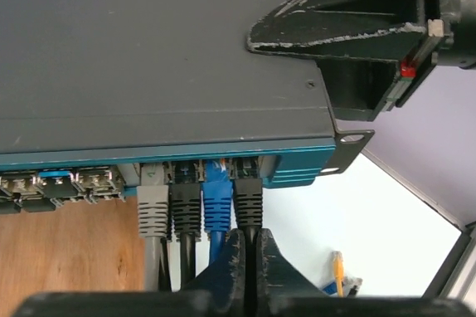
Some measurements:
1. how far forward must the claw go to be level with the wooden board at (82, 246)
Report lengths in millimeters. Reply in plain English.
The forward offset of the wooden board at (82, 246) from the gripper's fingertips along the approach axis is 132mm.
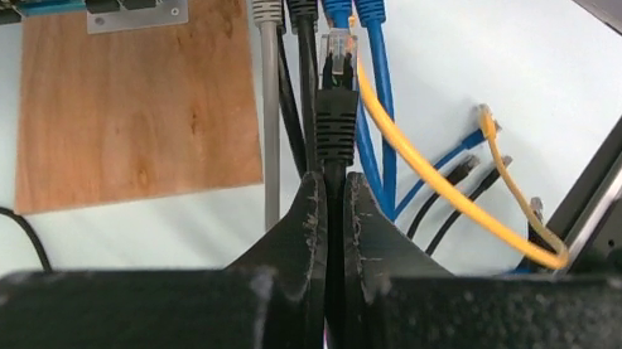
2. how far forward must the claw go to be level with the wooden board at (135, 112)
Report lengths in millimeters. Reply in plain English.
The forward offset of the wooden board at (135, 112) from the gripper's fingertips along the approach axis is 226mm.
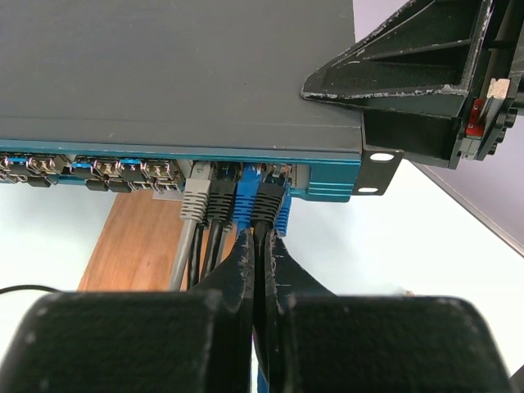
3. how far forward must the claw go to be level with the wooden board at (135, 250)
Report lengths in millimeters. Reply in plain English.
The forward offset of the wooden board at (135, 250) from the gripper's fingertips along the approach axis is 160mm.
